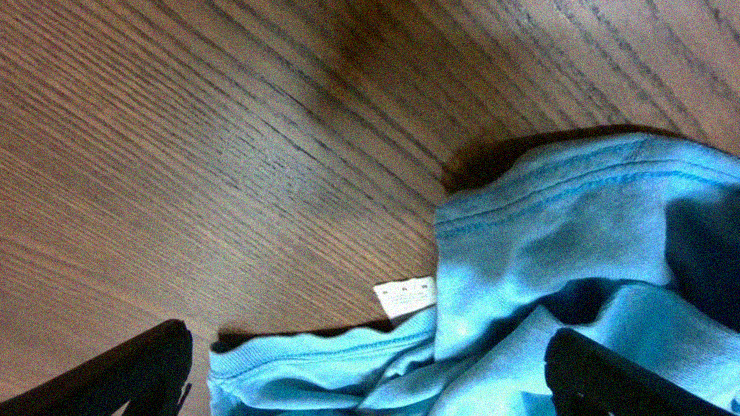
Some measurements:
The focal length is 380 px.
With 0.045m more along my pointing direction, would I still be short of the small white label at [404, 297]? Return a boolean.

true

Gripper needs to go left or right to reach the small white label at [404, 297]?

right

